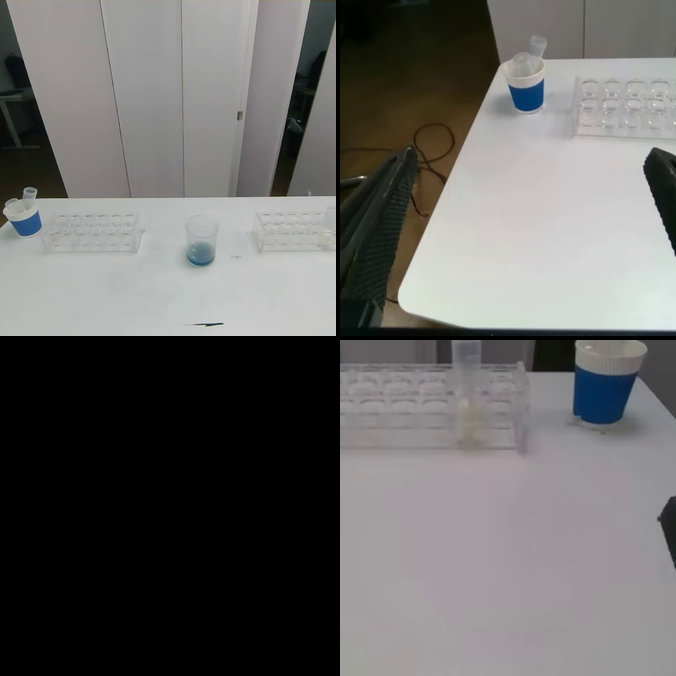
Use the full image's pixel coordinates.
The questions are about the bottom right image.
Input: Quick one: the spot at pixel (672, 403) nearer the lens than the spot at pixel (456, 578)? True or false?
Output: False
Input: Camera distance of the spot at pixel (670, 607)? [inches] Number only.
Output: 13.2
Input: Straight-line distance, the spot at pixel (397, 639) to the spot at pixel (643, 616)? [inches] Number only.
Output: 6.8
Input: camera to the spot at pixel (489, 525) distance pls
[inches] Number only.
Output: 15.5
Input: Can you measure the spot at pixel (670, 607) to the spot at pixel (650, 558)? [inches] Number only.
Output: 2.0
